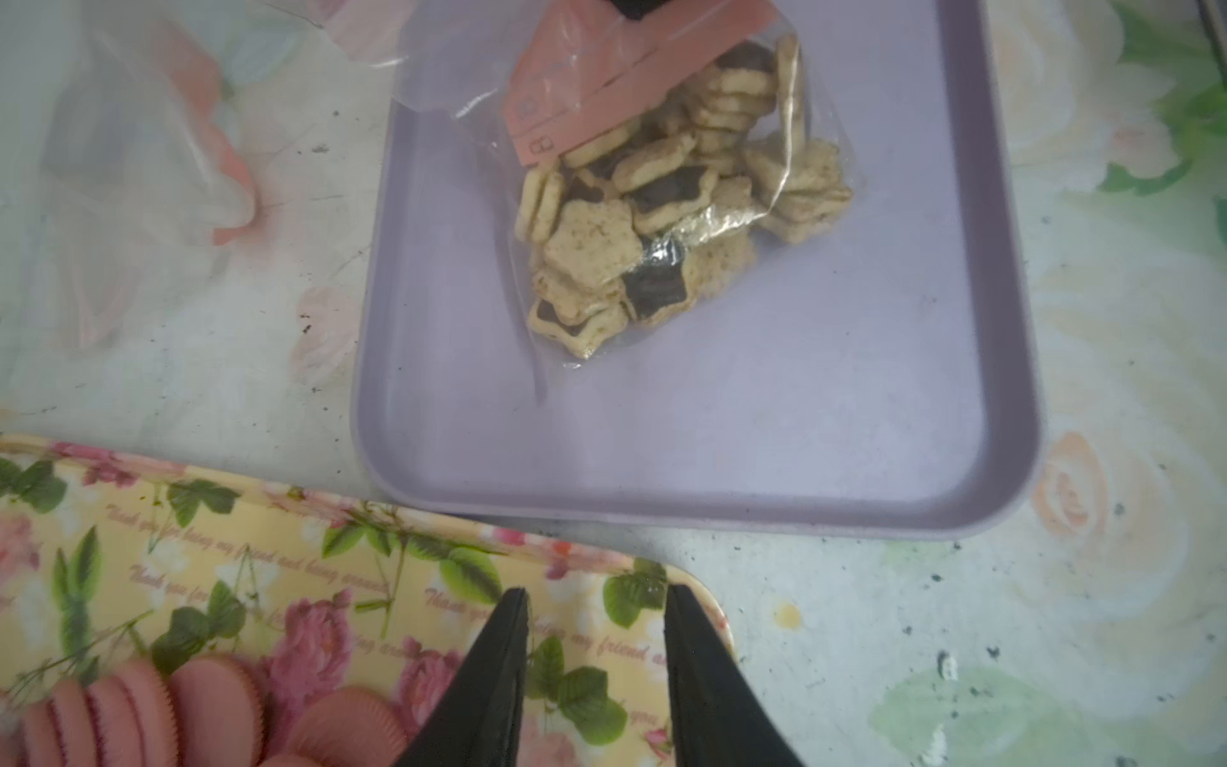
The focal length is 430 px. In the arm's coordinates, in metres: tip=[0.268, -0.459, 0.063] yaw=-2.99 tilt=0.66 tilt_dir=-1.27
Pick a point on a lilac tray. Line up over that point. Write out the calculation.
Lilac tray: pixel (833, 403)
Spot straight below the gripper: (614, 568)
Gap right in the image ≈ 0.073 m
Gap up in the image ≈ 0.049 m
Image right, in the arm's axes = (cos(yaw), sin(yaw)) = (cos(-2.99), sin(-2.99)) = (-0.989, -0.151)
Image up, in the arm's axes = (-sin(yaw), cos(yaw)) = (0.151, -0.989)
Move = gap right × image right + gap up × image up = 0.073 × (-0.989, -0.151) + 0.049 × (0.151, -0.989) = (-0.065, -0.059) m
New position = tip + move = (0.268, -0.459) + (-0.065, -0.059) = (0.203, -0.518) m
Length of the move = √((-0.065)² + (-0.059)²) = 0.088 m
Already lined up (within 0.02 m)? 0.088 ≥ 0.02, so no
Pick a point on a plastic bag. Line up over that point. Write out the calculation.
Plastic bag: pixel (662, 134)
Spot straight below the gripper: (614, 568)
Gap right in the image ≈ 0.017 m
Gap up in the image ≈ 0.125 m
Image right, in the arm's axes = (cos(yaw), sin(yaw)) = (cos(-2.99), sin(-2.99)) = (-0.989, -0.151)
Image up, in the arm's axes = (-sin(yaw), cos(yaw)) = (0.151, -0.989)
Move = gap right × image right + gap up × image up = 0.017 × (-0.989, -0.151) + 0.125 × (0.151, -0.989) = (0.002, -0.126) m
New position = tip + move = (0.268, -0.459) + (0.002, -0.126) = (0.270, -0.585) m
Length of the move = √(0.002² + (-0.126)²) = 0.126 m
Already lined up (within 0.02 m)? 0.126 ≥ 0.02, so no
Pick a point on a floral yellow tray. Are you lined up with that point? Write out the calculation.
Floral yellow tray: pixel (168, 560)
Spot straight below the gripper: (614, 568)
Gap right in the image ≈ -0.170 m
Gap up in the image ≈ -0.004 m
Image right, in the arm's axes = (cos(yaw), sin(yaw)) = (cos(-2.99), sin(-2.99)) = (-0.989, -0.151)
Image up, in the arm's axes = (-sin(yaw), cos(yaw)) = (0.151, -0.989)
Move = gap right × image right + gap up × image up = -0.170 × (-0.989, -0.151) + (-0.004) × (0.151, -0.989) = (0.168, 0.030) m
New position = tip + move = (0.268, -0.459) + (0.168, 0.030) = (0.436, -0.429) m
Length of the move = √(0.168² + 0.030²) = 0.171 m
Lined up (within 0.02 m)? 0.171 ≥ 0.02, so no
